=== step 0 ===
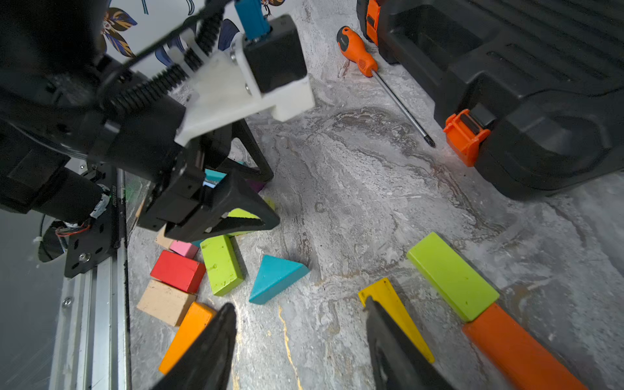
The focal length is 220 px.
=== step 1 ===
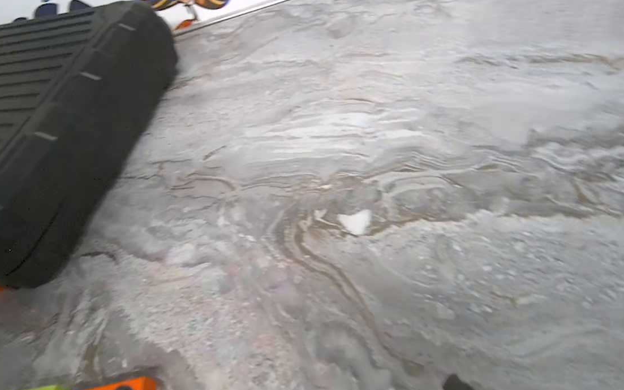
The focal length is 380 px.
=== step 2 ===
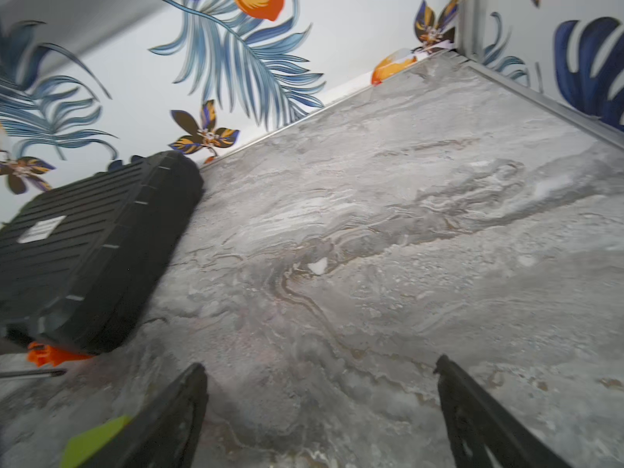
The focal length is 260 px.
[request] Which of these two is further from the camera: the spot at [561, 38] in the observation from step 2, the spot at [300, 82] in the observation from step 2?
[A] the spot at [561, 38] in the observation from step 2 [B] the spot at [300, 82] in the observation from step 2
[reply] B
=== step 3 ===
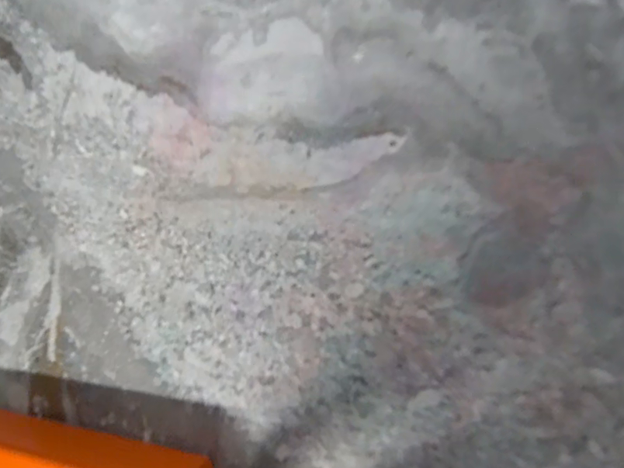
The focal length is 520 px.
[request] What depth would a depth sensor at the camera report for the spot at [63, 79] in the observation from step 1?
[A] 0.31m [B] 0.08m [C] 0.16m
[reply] A
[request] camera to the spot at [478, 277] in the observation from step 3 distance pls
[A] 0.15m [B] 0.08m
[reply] B
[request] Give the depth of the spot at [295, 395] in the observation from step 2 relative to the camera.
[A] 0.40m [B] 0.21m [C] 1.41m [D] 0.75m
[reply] B
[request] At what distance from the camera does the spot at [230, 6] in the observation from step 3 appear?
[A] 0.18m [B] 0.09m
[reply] B
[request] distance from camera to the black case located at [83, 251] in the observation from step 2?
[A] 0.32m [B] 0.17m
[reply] A
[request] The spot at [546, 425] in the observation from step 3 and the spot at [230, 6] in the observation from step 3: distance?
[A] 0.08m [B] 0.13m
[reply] A
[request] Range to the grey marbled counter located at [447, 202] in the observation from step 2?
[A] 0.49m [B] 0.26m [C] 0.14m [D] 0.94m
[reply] B
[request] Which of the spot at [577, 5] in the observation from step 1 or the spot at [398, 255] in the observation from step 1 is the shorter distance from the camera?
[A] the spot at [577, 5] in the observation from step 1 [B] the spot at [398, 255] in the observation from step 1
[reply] B
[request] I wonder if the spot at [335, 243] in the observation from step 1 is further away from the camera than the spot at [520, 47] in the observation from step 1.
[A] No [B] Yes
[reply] A
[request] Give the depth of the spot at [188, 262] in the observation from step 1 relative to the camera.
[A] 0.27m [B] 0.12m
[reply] A
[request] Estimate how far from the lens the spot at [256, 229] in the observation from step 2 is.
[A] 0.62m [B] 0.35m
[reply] B
